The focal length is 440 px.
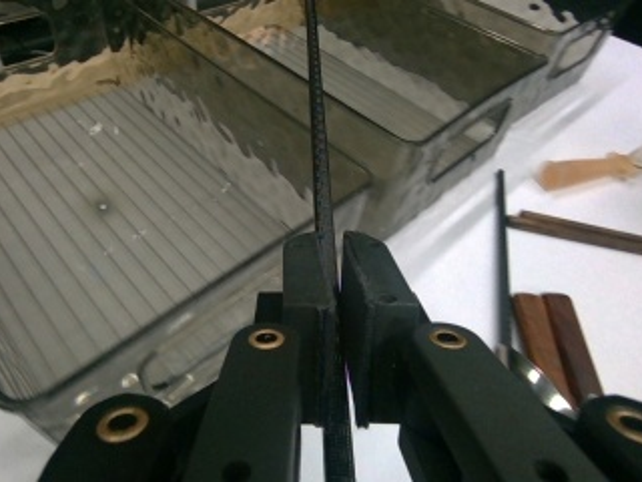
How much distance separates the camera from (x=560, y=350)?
0.754ft

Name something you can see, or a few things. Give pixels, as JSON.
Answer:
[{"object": "chopstick", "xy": [317, 141]}]

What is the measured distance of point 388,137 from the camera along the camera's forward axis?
211 millimetres

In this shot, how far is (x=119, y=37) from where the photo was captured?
1.012 ft

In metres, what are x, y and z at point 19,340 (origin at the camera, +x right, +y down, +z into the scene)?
(-0.143, 0.047, 0.195)

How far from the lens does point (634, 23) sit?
54.8 cm

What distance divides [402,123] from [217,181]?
6.35 inches

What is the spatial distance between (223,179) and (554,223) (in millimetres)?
219

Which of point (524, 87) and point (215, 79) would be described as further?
point (524, 87)

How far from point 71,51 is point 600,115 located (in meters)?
0.444

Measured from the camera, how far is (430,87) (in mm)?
358

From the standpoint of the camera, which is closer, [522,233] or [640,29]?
[522,233]

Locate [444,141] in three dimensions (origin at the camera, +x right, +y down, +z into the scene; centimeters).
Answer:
(6.3, -5.2, 23.0)

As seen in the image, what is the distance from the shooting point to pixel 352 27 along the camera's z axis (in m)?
0.394

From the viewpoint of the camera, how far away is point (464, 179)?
31.9cm

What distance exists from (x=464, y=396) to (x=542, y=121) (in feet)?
1.276

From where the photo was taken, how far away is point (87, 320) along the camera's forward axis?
0.678ft

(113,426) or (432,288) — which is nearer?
(113,426)
